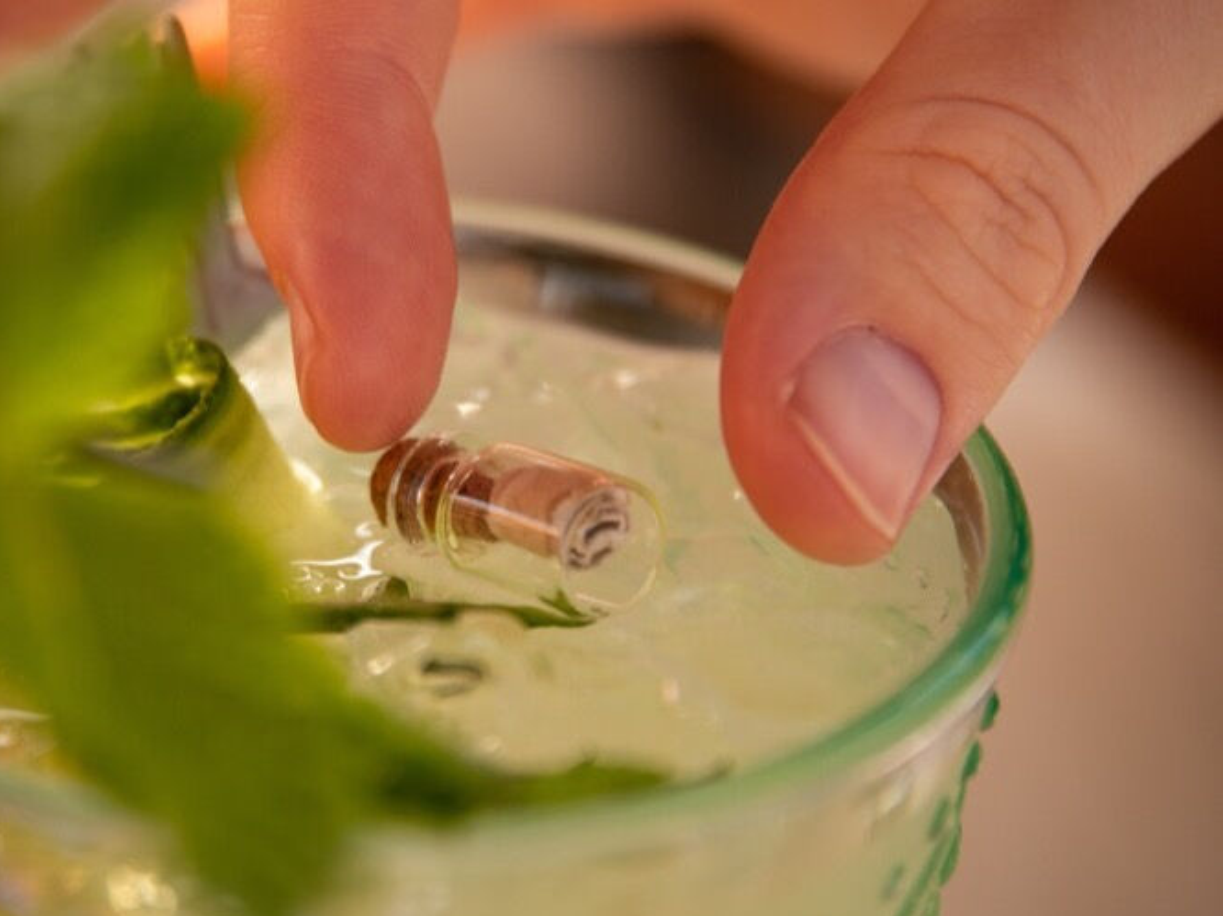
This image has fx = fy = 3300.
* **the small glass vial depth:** 22.8 centimeters.
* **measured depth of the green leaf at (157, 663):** 16.6 centimeters.
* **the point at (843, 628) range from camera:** 22.8 centimeters.
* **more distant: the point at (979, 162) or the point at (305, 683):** The point at (979, 162).
